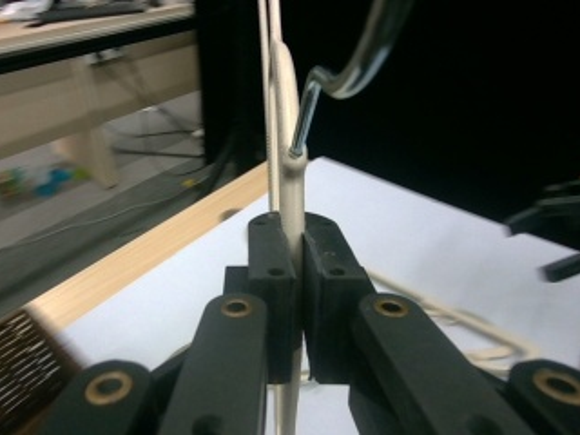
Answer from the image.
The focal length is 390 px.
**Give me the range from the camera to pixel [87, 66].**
59.1 inches

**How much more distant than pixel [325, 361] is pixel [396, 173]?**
46.7 inches

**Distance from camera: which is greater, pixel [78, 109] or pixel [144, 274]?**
pixel [78, 109]

